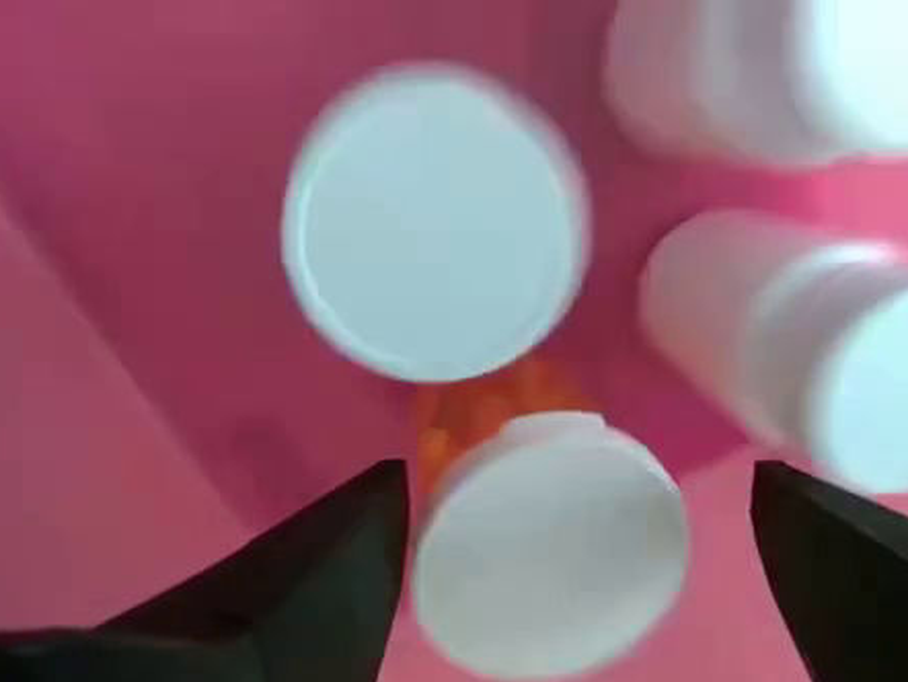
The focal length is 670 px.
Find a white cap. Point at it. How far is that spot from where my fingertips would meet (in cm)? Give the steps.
Where the fingertips would meet: at (590, 483), depth ~ 10.9 cm
White cap: at (547, 545), depth ~ 10.0 cm
Forward = object depth - fingertip depth = 10.0 - 10.9 = -0.9 cm
Right of the fingertips ~ -0.7 cm
Down from the fingertips ~ 0.8 cm
Straight-line distance = sqrt(forward**2 + right**2 + down**2) = sqrt((-0.9)**2 + (-0.7)**2 + 0.8**2) = 1.4 cm
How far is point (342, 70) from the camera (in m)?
0.14
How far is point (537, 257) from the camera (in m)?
0.08
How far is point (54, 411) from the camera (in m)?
0.14
